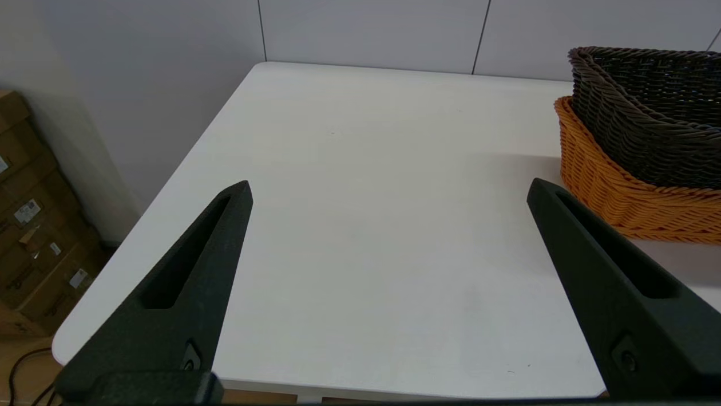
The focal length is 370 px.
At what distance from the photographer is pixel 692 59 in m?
0.420

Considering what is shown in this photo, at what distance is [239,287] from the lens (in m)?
0.325

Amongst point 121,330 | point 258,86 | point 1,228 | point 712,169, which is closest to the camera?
point 121,330

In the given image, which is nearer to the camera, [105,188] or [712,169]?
[712,169]

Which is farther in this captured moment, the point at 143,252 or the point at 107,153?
the point at 107,153

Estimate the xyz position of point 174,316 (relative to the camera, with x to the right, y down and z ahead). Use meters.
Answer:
(-0.034, 0.021, 0.068)

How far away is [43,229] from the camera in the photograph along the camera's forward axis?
995 mm

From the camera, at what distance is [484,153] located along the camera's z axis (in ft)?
1.644

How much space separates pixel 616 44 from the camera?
64.5 cm

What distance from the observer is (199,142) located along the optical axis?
49.3 cm

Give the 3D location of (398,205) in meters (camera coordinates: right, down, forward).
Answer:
(0.043, 0.003, 0.414)

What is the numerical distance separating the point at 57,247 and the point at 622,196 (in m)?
1.315

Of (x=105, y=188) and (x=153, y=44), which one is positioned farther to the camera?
(x=105, y=188)

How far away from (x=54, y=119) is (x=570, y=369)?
1151mm

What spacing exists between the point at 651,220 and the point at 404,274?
243 millimetres

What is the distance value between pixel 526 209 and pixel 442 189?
97mm

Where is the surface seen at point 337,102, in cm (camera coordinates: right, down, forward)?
(-3.6, -16.0, 59.1)

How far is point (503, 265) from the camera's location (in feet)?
1.161

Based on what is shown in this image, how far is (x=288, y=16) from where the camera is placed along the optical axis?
651 mm

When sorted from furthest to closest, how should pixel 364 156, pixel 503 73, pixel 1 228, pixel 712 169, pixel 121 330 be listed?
pixel 1 228
pixel 503 73
pixel 364 156
pixel 712 169
pixel 121 330

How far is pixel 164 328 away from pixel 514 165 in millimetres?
486

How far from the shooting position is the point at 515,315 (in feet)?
1.022

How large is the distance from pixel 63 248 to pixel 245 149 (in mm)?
942
